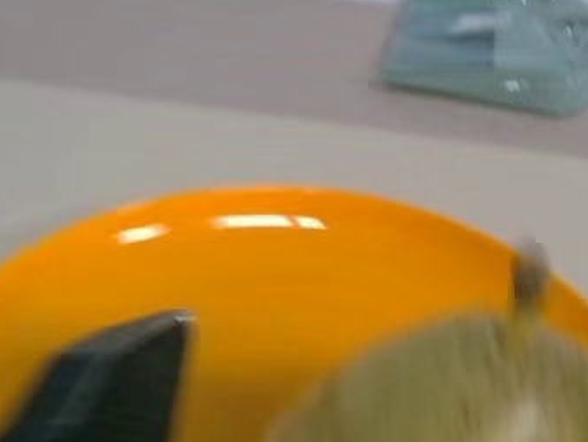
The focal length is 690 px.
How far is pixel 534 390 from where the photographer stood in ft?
0.299

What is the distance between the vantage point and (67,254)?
8.69 inches

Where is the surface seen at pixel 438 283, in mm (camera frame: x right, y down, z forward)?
(49, 21, 230)

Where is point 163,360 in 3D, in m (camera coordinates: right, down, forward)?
(-0.017, 0.018, 0.090)

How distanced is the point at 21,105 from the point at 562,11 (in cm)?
32.7

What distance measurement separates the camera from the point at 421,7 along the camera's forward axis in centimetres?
46.8

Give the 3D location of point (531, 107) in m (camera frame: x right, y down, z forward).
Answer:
(0.130, -0.062, 0.373)

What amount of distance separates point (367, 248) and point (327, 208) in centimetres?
2.0

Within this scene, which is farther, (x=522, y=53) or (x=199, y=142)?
(x=522, y=53)

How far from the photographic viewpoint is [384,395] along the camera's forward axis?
0.315 ft

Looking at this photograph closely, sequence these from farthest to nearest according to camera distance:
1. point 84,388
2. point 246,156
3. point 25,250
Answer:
point 246,156 → point 25,250 → point 84,388

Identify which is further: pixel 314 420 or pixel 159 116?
pixel 159 116

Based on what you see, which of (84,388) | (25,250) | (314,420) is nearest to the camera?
(84,388)

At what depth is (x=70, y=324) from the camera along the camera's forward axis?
20.4 cm

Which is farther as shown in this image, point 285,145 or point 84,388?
point 285,145

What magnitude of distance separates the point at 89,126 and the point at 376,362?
0.244 meters

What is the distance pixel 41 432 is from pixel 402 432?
0.046 m

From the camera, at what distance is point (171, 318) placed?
0.322 ft

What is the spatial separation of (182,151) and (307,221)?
0.275 ft

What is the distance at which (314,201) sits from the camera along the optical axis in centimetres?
24.5

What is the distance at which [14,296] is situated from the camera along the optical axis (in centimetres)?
20.6

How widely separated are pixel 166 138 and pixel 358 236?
110mm

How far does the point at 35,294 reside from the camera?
21.0cm
